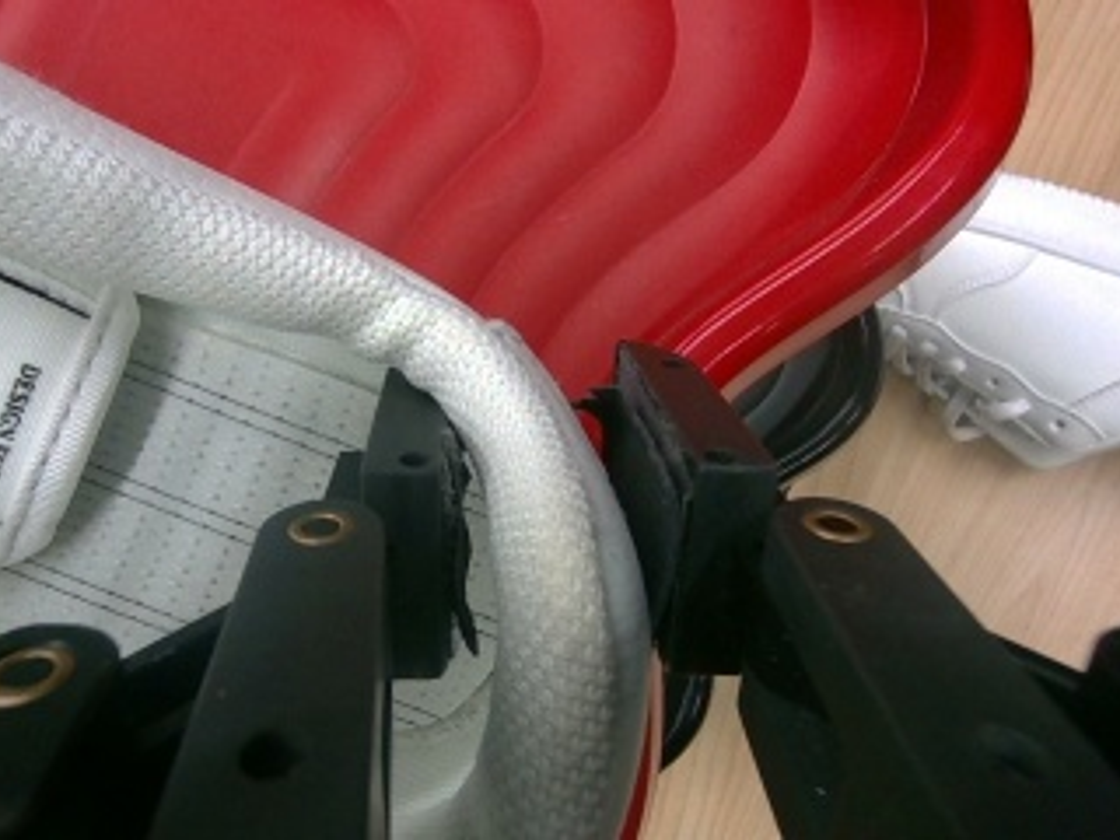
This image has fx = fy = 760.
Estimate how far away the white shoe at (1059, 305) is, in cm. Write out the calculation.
True span ≈ 12.5 cm
Edges: (1044, 467), (1070, 195)
Apparent span = √((1070 - 1044)² + (467 - 195)²) = 273 px
Depth = focal length × true span / apparent span = 760 × 12.5 / 273 = 34.8 cm
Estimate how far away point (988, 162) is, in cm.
14.8
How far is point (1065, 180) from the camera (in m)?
0.420
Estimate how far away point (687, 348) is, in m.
0.155
